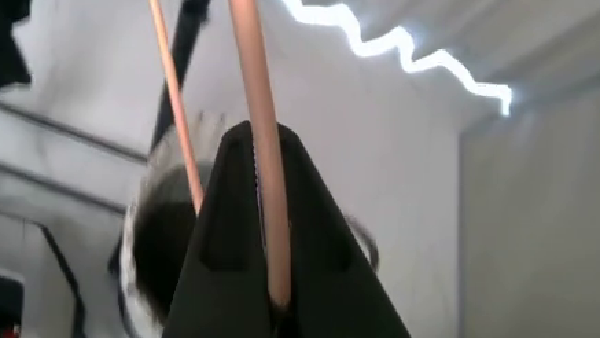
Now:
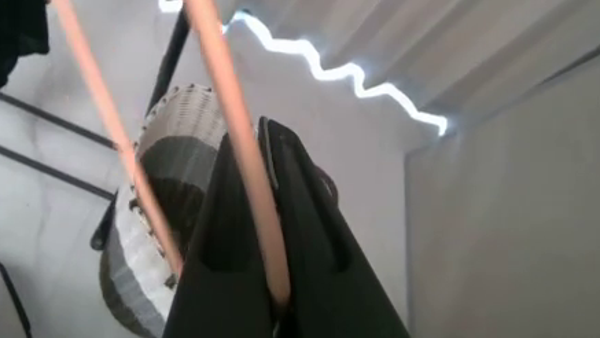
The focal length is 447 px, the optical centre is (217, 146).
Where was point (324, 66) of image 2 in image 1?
[365, 37]
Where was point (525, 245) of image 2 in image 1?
out of view
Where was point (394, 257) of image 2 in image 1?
[443, 254]
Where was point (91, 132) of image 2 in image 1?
[102, 139]
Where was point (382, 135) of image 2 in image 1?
[432, 112]
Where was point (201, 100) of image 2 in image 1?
[213, 128]
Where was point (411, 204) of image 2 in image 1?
[464, 191]
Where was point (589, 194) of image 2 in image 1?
out of view
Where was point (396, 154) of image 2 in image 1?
[448, 133]
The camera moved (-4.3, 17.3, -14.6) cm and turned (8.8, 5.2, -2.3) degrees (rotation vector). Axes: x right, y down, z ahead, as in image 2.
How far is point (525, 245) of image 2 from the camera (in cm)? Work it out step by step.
Match in image 1: out of view, so can't triangulate
Estimated depth ≈ 106.6 cm
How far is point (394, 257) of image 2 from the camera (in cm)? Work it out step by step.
Match in image 1: (443, 254)
Lens distortion: small
Corrected for the turn = (443, 254) rotated by (-8.8, -5.2, 2.3) degrees = (398, 332)
Parallax in y = 332 − 257 = 75 px
Pixels from centre = 332 − 146 = 186 px
Depth = (focal length × move down − pixels from centre × move ahead) ÷ parallax = (447 × 17.3 − 186 × (-14.6)) ÷ 75 = (7733.1 − (-2715.6)) ÷ 75 = 10448.7 ÷ 75 = 139.3 cm
